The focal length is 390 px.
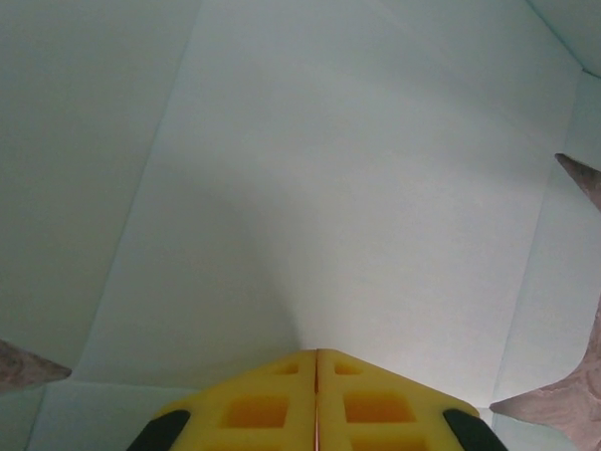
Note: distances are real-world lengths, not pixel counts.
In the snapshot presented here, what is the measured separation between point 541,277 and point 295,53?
0.133 meters

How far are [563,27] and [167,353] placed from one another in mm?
167

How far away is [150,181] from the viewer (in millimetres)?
79

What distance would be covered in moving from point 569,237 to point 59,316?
18.4 centimetres

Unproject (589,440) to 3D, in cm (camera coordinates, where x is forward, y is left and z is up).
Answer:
(19.5, -14.8, -11.0)

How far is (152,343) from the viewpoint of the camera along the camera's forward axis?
81 millimetres

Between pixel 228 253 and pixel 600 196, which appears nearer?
pixel 228 253

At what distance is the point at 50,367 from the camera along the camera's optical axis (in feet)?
0.237

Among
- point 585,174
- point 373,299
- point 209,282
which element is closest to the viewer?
point 209,282

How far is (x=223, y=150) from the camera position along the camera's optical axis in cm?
8.6

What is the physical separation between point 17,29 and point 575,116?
18.0 centimetres

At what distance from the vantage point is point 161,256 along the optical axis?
8.0cm

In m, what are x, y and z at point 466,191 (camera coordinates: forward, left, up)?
(0.127, -0.054, 0.011)

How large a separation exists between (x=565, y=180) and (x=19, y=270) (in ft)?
0.600

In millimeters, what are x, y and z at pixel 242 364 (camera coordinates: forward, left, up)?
(92, 14, -33)

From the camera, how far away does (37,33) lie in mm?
67

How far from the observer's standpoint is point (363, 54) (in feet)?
0.333

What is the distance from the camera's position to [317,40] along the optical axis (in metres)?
0.094

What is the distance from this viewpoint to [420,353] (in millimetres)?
124

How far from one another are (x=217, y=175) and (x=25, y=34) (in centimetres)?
4.1

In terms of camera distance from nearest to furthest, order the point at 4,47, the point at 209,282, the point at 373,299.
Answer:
the point at 4,47
the point at 209,282
the point at 373,299

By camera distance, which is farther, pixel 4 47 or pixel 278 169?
pixel 278 169

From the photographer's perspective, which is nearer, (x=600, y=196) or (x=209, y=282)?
(x=209, y=282)
